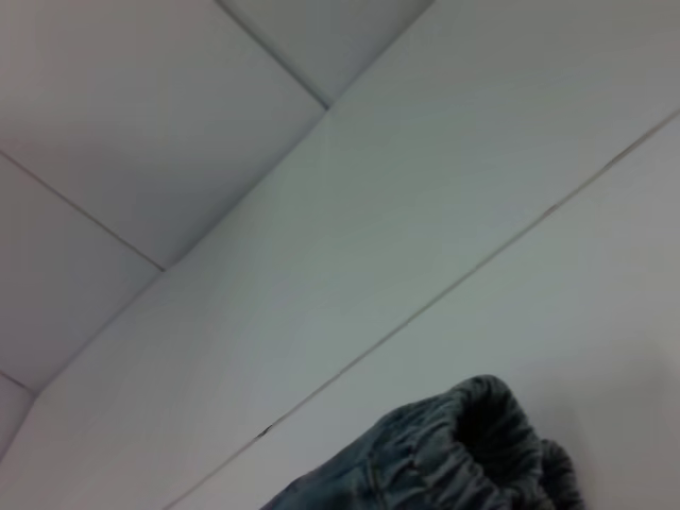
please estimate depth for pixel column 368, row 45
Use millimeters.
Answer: 850 mm.
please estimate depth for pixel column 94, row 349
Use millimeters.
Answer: 1084 mm.
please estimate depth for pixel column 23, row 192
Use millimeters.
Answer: 954 mm.
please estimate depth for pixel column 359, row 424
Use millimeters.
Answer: 378 mm.
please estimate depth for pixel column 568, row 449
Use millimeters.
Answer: 258 mm.
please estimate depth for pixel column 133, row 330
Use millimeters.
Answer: 958 mm.
